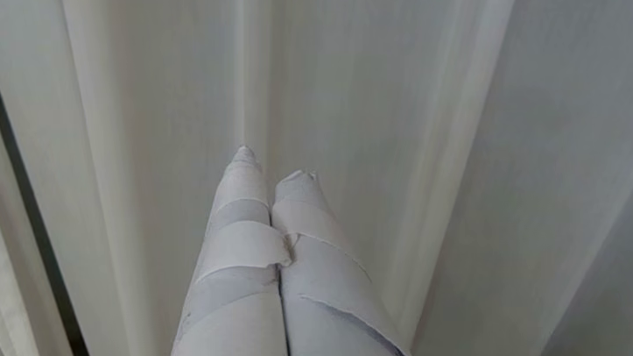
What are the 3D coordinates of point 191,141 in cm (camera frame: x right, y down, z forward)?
(-15.7, -4.5, 69.6)

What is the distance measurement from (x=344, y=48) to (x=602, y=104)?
28.3 cm

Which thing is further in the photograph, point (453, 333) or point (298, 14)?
point (453, 333)

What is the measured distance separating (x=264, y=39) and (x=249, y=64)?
3.1cm

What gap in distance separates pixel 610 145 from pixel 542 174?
78mm

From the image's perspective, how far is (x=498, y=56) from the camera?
0.66 meters

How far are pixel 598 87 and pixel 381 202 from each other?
26.5 cm

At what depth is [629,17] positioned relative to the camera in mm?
625

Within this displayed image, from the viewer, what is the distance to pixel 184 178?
727 millimetres

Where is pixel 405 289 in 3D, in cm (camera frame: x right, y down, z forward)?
(12.2, 15.9, 81.3)

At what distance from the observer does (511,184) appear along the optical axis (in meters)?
0.76

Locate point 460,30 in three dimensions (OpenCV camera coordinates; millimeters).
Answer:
(138, -143, 603)

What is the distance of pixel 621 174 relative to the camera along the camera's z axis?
0.69 m

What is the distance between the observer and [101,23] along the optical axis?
54.4cm

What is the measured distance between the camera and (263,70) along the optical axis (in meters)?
0.62

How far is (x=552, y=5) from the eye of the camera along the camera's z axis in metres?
0.63

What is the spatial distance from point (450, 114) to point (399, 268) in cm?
24.3

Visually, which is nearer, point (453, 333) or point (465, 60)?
point (465, 60)

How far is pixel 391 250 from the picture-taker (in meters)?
0.80

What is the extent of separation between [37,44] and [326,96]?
1.080 ft
